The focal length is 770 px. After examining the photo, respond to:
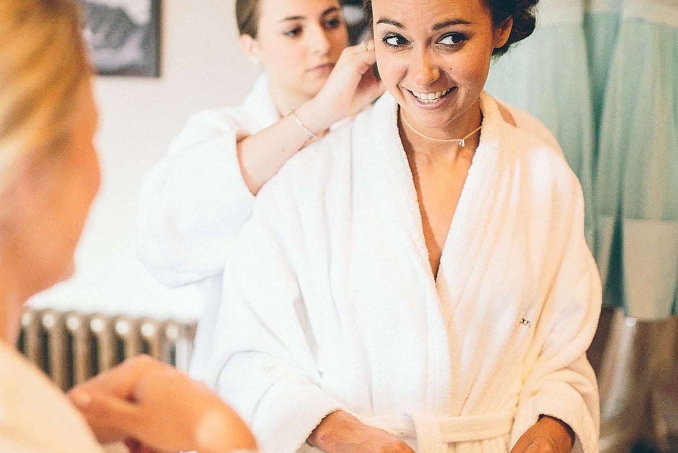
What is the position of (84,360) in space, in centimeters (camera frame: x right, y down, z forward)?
(-89, 47, 265)

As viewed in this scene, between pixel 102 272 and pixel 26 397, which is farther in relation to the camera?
pixel 102 272

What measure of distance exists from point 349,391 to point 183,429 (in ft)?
1.74

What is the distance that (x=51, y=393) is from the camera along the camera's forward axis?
0.61 m

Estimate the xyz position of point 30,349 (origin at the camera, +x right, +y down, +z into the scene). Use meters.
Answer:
(-1.10, 0.44, 2.70)

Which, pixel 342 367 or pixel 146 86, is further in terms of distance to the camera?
pixel 146 86

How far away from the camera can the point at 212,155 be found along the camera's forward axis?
1.43 metres

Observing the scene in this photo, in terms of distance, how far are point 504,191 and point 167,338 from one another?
163 centimetres

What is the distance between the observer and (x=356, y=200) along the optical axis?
1274 mm

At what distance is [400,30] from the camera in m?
1.19

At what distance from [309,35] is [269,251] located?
0.63 metres

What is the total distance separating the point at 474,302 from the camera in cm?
125

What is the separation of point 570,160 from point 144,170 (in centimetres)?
144

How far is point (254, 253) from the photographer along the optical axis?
4.12 ft

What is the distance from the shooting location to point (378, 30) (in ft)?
4.02

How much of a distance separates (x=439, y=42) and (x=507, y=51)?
0.22 metres

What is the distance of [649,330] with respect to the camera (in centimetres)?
228

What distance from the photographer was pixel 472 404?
1.24m

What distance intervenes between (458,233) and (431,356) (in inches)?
8.0

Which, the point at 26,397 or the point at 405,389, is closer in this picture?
the point at 26,397

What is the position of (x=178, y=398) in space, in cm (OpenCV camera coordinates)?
(-15, 16, 73)

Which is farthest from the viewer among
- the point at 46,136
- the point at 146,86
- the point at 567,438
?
the point at 146,86

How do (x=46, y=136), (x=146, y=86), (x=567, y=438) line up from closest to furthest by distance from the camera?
(x=46, y=136) < (x=567, y=438) < (x=146, y=86)
